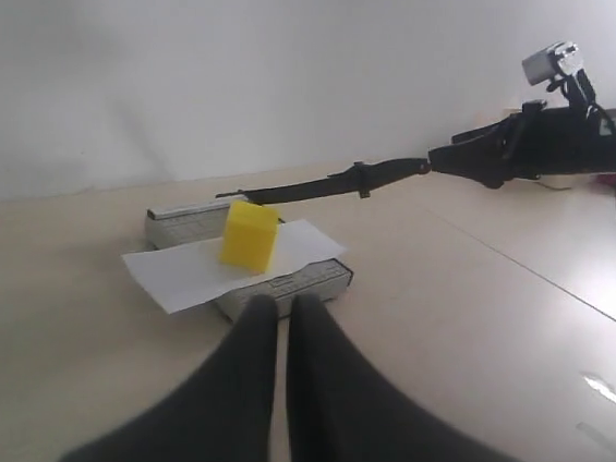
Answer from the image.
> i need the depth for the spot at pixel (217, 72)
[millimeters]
821
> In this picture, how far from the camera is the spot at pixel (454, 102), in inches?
53.6
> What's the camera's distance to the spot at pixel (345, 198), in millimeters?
1003
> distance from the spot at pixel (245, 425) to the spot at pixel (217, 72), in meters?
0.816
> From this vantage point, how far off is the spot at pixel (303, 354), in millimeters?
90
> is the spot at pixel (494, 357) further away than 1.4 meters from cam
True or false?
false
